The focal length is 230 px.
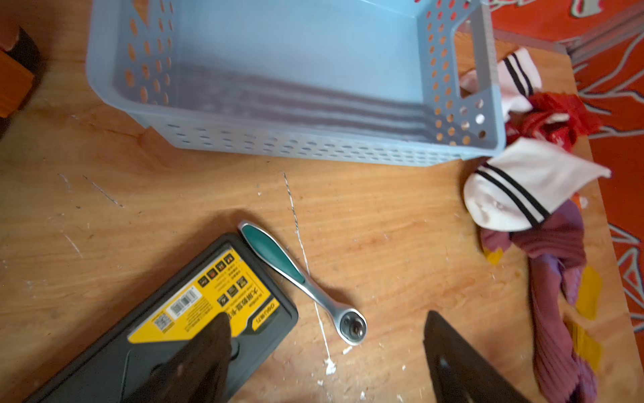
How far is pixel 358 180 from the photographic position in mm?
242

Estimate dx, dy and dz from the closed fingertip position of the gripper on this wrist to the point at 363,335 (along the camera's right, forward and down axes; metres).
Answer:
(0.034, 0.112, 0.070)

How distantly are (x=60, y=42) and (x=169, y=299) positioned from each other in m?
0.201

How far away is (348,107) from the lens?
0.246 meters

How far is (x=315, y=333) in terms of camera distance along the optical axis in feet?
0.681

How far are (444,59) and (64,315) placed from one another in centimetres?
39.9

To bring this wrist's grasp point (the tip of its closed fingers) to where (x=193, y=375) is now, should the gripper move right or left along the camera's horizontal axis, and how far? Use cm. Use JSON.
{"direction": "left", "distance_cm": 4.2}

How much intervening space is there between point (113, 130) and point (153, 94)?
0.059 m

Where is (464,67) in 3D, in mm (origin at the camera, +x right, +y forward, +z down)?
(200, 326, -172)

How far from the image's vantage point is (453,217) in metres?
0.282

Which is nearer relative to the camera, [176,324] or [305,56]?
[176,324]

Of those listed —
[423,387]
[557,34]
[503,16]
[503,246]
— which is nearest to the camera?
[423,387]

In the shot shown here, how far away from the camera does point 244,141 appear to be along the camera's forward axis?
169mm

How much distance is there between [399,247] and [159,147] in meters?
0.245

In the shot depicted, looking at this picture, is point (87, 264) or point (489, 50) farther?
point (489, 50)

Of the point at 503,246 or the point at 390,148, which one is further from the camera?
the point at 503,246

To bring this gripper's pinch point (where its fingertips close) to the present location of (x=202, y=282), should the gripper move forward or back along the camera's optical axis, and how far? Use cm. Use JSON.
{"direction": "forward", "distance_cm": 6.6}

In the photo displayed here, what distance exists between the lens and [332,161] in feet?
0.771

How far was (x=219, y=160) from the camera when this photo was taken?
19.9 cm

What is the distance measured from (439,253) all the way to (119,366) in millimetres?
295

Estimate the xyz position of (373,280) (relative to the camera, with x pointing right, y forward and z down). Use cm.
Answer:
(5.0, 23.4, 8.3)

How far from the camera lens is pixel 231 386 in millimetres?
159

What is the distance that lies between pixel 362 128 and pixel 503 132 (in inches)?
5.14

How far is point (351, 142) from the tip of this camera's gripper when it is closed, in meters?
0.112

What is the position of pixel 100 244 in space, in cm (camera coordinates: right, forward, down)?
(-16.5, 16.5, 3.4)

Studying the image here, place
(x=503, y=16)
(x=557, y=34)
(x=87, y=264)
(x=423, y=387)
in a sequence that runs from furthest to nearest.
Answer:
1. (x=557, y=34)
2. (x=503, y=16)
3. (x=423, y=387)
4. (x=87, y=264)

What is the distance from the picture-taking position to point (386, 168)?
25.7 centimetres
